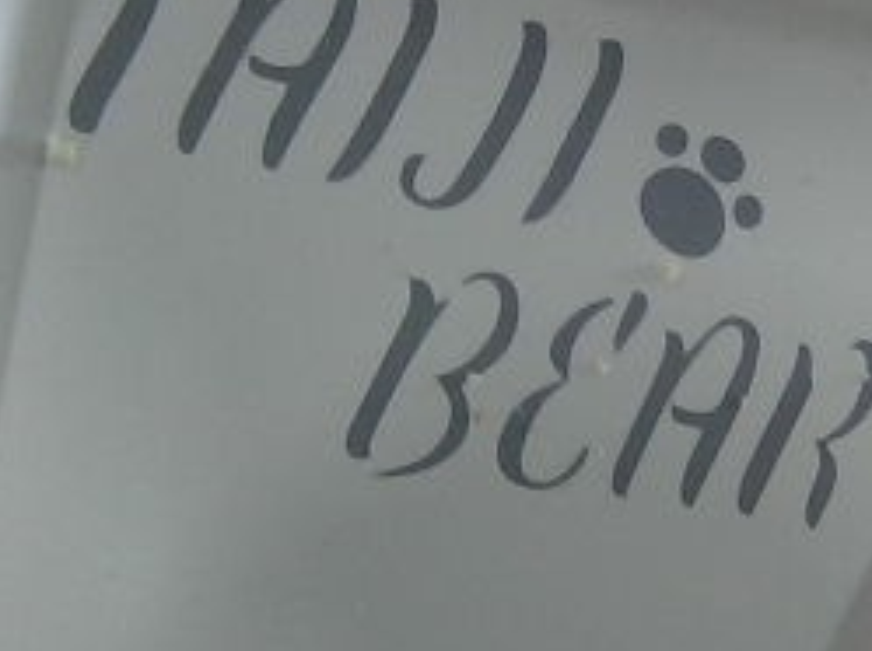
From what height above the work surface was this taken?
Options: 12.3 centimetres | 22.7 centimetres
22.7 centimetres
